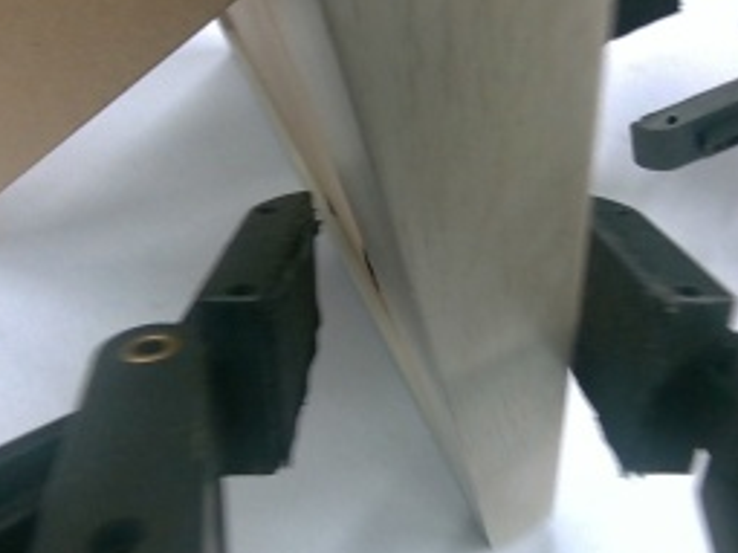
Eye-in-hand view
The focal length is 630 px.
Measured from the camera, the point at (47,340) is one hundred ninety-one millimetres away.
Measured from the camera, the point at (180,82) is two hundred ninety-two millimetres away.
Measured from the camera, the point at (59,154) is two hundred forty-nine millimetres away.
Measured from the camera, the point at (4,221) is two hundred twenty-two millimetres away.
